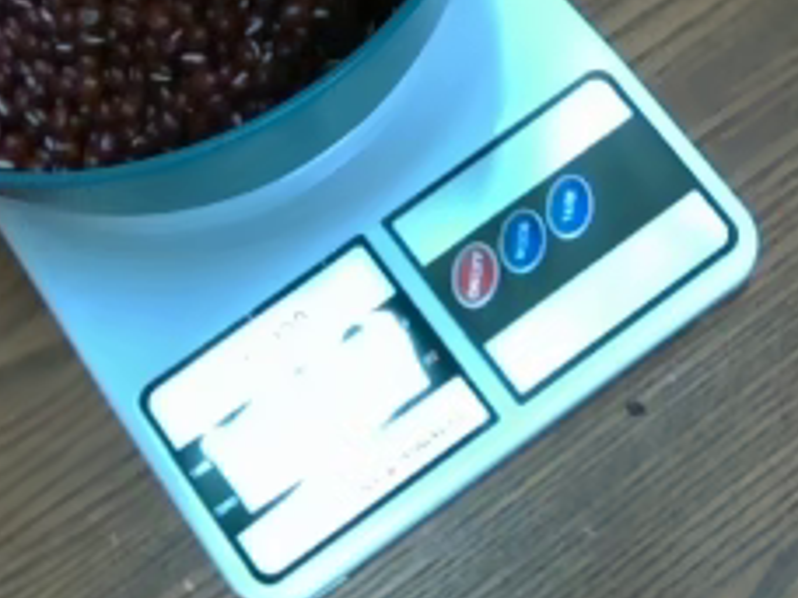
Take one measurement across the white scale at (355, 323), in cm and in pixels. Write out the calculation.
Actual size ≈ 15.1 cm
Edges: (121, 416), (631, 77)
Size in pixels = √((631 - 121)² + (416 - 77)²) = 612 px
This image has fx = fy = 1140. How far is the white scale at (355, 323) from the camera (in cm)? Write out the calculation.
Depth = focal length · actual size / size in pixels = 1140 · 15.1 / 612 = 28.1 cm
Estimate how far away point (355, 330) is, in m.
0.274
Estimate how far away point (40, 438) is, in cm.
29.5
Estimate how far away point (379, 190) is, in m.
0.282
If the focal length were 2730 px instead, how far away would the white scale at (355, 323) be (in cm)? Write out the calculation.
Depth = focal length · actual size / size in pixels = 2730 · 15.1 / 612 = 67.4 cm
